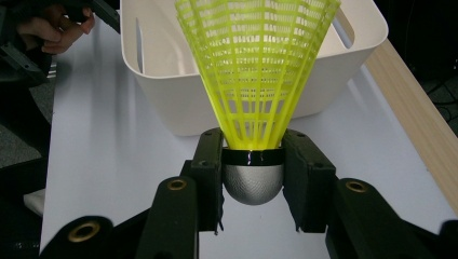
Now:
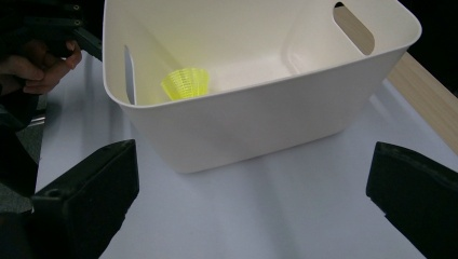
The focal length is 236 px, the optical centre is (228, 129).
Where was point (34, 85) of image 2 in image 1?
[51, 46]
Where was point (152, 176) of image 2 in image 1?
[153, 136]
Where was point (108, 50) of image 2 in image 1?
[125, 21]
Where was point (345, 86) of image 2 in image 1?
[320, 75]
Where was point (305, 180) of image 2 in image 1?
hidden
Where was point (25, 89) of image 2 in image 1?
[43, 48]
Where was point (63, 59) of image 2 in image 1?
[78, 24]
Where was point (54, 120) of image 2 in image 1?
[65, 79]
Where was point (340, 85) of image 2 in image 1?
[316, 74]
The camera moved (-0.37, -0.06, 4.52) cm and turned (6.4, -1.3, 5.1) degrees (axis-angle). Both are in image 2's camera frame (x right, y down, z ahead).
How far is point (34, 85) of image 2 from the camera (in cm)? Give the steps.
In image 1: (51, 46)
Lens distortion: small
Without the rotation = (51, 46) rotated by (-6.4, 1.3, -5.1) degrees = (59, 91)
Disparity in x = 59 - 34 = 25 px
Pixels from centre = 59 - 228 = -169 px
Depth = (focal length * move right - pixels from centre * move ahead) / disparity = (236 * (-0.37) - (-169) * 4.52) / 25 = (-87.32 - (-763.88)) / 25 = 676.56 / 25 = 27.1 cm
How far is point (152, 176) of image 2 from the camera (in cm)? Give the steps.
In image 1: (153, 136)
Lens distortion: small
Without the rotation = (153, 136) rotated by (-6.4, 1.3, -5.1) degrees = (160, 169)
Disparity in x = 160 - 152 = 8 px, too small to triangulate
Estimated depth: about 28.7 cm
